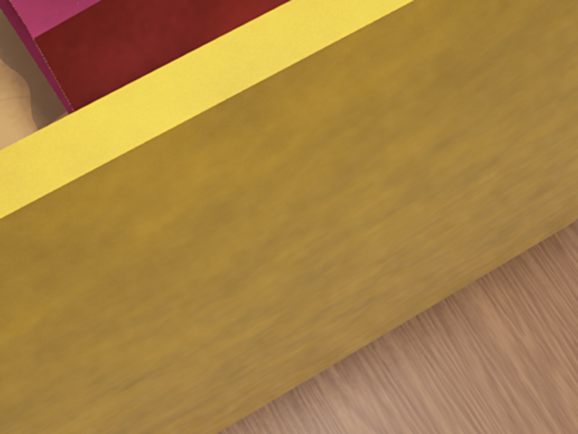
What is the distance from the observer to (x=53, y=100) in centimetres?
75.9

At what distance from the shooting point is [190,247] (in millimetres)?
402

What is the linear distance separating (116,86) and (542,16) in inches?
11.12

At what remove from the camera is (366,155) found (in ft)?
1.392

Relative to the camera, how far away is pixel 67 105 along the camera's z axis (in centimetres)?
75.1

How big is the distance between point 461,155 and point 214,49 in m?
0.286

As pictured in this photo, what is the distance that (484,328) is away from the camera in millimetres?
1400

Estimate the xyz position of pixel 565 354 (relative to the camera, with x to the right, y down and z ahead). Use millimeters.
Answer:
(436, 217, 1390)

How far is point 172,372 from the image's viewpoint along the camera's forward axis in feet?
2.185

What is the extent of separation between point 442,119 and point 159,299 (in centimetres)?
17.1

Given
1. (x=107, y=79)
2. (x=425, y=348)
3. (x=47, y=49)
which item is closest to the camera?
(x=47, y=49)

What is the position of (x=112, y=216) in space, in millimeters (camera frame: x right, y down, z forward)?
(-63, 0, 316)

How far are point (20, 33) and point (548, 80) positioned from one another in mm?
478

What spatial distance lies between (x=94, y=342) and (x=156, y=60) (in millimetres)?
194

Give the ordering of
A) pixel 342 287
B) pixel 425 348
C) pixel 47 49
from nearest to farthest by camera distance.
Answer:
pixel 47 49 < pixel 342 287 < pixel 425 348

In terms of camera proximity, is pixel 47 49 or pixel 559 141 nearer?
pixel 47 49

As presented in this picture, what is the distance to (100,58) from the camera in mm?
520

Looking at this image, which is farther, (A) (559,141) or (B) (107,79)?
(A) (559,141)

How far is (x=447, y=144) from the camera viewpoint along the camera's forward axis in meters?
0.494

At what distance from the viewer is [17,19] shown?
77.4 cm

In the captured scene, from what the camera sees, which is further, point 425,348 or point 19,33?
point 425,348

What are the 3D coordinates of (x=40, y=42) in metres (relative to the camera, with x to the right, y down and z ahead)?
(-0.133, -0.093, 0.470)
